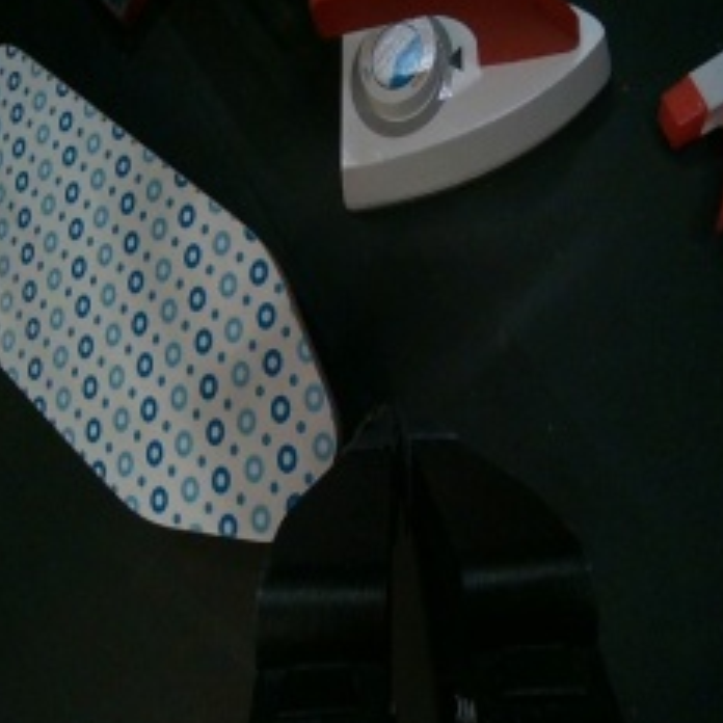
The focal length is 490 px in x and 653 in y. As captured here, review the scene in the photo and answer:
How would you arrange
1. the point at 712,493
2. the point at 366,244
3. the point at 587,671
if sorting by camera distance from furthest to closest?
the point at 366,244 → the point at 712,493 → the point at 587,671

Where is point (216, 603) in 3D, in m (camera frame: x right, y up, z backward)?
(-0.062, -0.077, -0.208)

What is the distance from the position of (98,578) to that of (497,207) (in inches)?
8.60

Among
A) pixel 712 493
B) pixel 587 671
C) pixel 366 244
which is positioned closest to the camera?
pixel 587 671

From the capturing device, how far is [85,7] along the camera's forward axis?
287 mm

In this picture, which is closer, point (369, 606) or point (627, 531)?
point (369, 606)

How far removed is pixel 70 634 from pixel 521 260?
238mm

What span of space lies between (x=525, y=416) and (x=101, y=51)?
0.272 m

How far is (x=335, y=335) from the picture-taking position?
0.701 feet

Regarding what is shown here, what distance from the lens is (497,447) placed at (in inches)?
7.46

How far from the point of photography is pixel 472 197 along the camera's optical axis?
207mm

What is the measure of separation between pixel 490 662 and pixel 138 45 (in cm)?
29.5

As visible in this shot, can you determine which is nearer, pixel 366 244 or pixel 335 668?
pixel 335 668

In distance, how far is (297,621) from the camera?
7.1 centimetres

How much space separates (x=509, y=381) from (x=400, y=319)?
4.9cm

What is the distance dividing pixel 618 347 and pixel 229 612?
0.176 m

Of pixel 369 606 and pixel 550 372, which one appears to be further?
pixel 550 372

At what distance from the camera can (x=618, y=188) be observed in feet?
0.627

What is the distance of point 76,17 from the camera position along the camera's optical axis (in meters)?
0.288

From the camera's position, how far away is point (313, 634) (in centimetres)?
7.1

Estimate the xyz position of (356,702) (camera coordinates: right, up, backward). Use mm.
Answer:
(-1, -36, -68)

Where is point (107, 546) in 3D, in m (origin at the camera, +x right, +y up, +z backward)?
(-0.118, -0.065, -0.228)

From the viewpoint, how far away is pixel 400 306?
208mm
